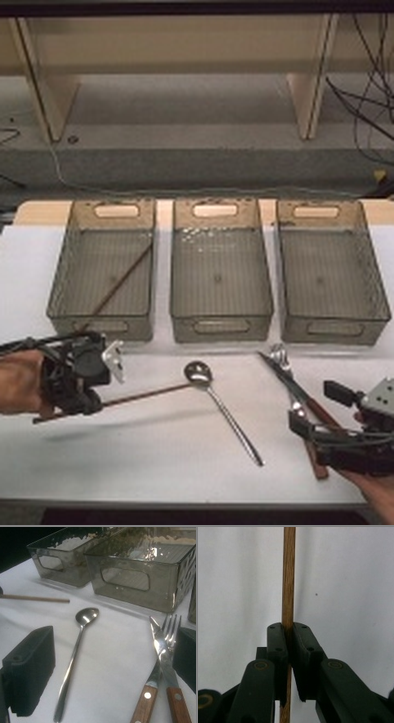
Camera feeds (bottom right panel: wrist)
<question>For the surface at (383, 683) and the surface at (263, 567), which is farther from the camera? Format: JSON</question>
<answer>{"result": "surface at (383, 683)"}</answer>
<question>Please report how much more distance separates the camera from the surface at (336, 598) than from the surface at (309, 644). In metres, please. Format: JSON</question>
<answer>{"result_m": 0.068}</answer>
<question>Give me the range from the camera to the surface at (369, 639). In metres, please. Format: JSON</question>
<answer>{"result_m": 0.157}</answer>
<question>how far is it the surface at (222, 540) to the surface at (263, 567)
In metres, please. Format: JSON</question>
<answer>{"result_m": 0.038}</answer>
